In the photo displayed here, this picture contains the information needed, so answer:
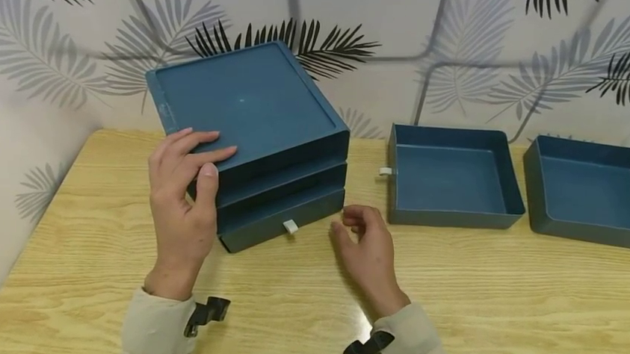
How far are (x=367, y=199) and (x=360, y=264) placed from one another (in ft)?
0.532

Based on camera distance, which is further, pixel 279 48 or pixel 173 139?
pixel 279 48

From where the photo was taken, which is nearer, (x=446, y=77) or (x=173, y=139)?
(x=173, y=139)

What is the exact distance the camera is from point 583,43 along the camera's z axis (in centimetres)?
49.4

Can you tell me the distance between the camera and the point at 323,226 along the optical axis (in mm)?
608

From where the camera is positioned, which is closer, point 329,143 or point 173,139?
point 173,139

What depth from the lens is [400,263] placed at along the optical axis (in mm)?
564

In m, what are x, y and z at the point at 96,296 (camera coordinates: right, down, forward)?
(-0.298, 0.181, 0.570)

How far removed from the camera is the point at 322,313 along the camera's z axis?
0.537 meters

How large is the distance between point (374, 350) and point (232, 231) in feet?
0.825

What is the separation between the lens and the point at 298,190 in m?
0.540

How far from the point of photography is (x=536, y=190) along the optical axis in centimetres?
61.6

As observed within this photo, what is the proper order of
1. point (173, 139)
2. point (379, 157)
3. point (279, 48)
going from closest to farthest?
point (173, 139), point (279, 48), point (379, 157)

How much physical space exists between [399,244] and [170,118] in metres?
0.370

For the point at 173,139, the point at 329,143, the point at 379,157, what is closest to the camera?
the point at 173,139

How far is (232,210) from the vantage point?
1.735 feet

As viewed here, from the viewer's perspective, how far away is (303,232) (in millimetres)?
606

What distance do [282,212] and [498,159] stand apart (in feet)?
1.302

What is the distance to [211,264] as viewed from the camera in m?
0.573

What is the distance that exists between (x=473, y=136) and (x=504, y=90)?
11.9 centimetres

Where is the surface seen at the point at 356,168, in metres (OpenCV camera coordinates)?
(0.074, -0.017, 0.677)

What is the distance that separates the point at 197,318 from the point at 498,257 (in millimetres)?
424

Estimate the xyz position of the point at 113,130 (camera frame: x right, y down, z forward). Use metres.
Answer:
(-0.370, -0.097, 0.757)
